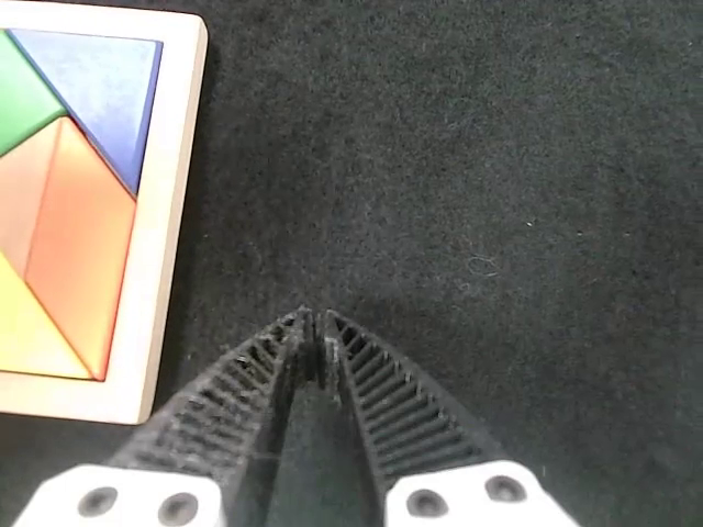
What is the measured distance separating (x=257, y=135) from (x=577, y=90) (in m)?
0.106

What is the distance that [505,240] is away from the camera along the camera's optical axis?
0.160 m

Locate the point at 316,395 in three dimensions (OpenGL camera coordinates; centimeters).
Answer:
(-0.8, -4.1, -14.8)

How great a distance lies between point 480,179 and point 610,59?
6.1 centimetres

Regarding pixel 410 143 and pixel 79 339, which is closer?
pixel 79 339

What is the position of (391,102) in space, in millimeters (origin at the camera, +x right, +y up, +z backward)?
(15, 50, -164)

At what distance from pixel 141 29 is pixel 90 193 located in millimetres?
56

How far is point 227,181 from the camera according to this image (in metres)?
0.159

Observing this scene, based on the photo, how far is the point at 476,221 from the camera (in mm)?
161

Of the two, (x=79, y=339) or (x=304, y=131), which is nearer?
(x=79, y=339)

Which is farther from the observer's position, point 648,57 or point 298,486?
point 648,57

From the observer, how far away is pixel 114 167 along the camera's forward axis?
0.150m

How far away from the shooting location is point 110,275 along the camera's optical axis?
144 millimetres

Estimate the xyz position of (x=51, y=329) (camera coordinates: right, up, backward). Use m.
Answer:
(-0.082, -0.021, -0.140)

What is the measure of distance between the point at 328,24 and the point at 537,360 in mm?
128

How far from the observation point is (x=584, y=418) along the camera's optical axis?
0.499ft

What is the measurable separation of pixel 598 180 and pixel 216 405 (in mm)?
135

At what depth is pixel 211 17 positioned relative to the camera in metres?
0.167

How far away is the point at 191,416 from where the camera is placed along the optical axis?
92 mm

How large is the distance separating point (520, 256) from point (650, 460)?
72 millimetres

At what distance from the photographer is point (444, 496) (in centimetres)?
7.5
